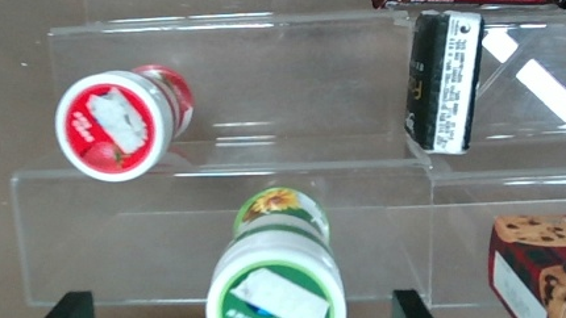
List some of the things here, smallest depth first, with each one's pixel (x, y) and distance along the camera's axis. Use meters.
1. white bottle red lid: [111, 125]; 0.249 m
2. small black box: [445, 58]; 0.266 m

